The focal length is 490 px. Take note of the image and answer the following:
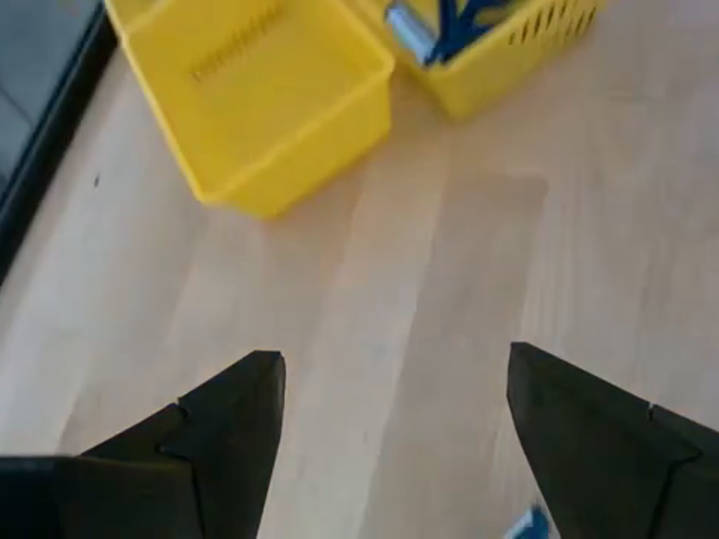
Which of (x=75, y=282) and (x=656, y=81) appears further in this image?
(x=75, y=282)

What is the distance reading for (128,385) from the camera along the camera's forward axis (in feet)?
0.88

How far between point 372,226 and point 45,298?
0.745ft

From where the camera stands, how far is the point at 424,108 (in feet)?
0.89

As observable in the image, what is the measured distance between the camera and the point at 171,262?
0.29 meters

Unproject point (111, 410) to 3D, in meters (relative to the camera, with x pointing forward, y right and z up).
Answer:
(0.267, -0.139, -0.079)

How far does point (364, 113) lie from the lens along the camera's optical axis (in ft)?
0.77

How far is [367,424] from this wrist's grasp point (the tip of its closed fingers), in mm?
121

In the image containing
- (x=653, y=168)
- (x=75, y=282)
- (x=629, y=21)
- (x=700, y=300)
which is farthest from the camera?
(x=75, y=282)

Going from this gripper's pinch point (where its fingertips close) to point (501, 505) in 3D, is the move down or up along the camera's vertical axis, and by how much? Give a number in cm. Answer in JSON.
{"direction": "down", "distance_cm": 7.3}

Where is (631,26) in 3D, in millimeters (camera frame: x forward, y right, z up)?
(248, 138, 124)

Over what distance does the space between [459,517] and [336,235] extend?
0.14m

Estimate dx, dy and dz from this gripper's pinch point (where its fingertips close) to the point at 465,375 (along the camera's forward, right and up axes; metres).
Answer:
(0.104, 0.039, -0.026)

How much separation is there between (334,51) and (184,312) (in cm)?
18.0

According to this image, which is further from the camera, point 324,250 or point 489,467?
point 324,250

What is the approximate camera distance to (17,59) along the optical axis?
2.08 meters

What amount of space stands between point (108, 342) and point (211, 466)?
0.844 ft

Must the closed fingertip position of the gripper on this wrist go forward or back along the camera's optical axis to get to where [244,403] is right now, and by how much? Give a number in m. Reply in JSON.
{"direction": "back", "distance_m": 0.034}

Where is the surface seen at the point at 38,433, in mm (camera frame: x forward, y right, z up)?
(278, -189, -97)

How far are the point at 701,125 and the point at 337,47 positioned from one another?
19.1cm

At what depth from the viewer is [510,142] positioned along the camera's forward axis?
9.73 inches

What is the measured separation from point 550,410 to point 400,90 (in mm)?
232

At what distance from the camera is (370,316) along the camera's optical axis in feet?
0.78

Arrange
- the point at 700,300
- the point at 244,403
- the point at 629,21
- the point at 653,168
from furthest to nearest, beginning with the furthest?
the point at 629,21
the point at 653,168
the point at 700,300
the point at 244,403

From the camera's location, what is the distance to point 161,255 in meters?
0.30

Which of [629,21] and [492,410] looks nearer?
[492,410]

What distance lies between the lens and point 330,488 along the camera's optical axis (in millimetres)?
215
